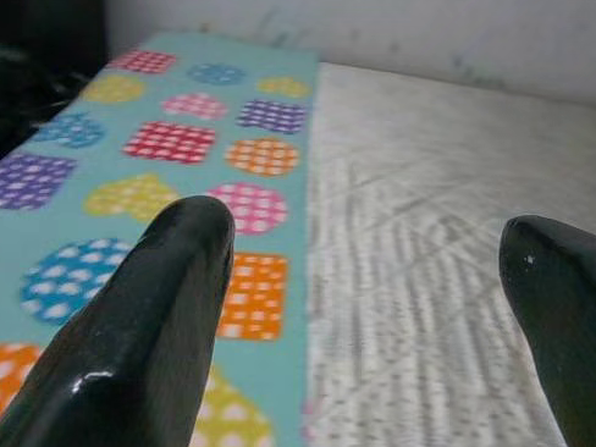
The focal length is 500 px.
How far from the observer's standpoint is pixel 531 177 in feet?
2.906

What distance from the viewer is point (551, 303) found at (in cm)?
8.1

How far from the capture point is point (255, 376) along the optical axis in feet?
1.569

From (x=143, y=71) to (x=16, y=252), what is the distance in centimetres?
55.4

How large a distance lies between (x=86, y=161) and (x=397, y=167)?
49.1 cm

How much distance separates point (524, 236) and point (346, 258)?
54.9 centimetres

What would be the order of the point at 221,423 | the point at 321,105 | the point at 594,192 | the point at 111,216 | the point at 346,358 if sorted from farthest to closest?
the point at 321,105 → the point at 594,192 → the point at 111,216 → the point at 346,358 → the point at 221,423

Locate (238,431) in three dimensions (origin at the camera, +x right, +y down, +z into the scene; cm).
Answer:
(-4.9, 17.6, 43.1)

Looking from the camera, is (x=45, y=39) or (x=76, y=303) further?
(x=45, y=39)

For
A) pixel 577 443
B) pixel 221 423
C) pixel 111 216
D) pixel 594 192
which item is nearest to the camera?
pixel 577 443

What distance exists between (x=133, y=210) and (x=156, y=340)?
0.620 m

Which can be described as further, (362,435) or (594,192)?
(594,192)

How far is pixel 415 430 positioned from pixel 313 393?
0.328ft

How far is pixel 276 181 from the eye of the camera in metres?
0.761

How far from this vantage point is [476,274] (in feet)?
2.115

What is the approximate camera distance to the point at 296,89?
41.55 inches

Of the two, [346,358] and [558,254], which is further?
[346,358]

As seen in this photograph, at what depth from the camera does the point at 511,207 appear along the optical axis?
0.793 m

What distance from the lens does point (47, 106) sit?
911 millimetres

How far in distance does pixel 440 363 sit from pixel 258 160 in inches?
16.95

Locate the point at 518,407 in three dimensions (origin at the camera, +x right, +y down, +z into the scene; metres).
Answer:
(0.220, 0.184, 0.486)

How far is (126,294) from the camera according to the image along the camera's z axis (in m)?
0.069

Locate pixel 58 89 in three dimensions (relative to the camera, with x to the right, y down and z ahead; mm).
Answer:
(-437, -245, 928)
